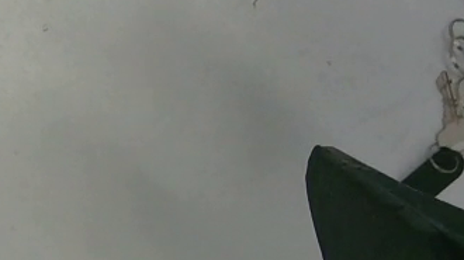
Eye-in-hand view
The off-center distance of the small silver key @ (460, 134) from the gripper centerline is 7.2 inches right.
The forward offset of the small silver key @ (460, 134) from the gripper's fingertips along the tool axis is 4.1 inches.
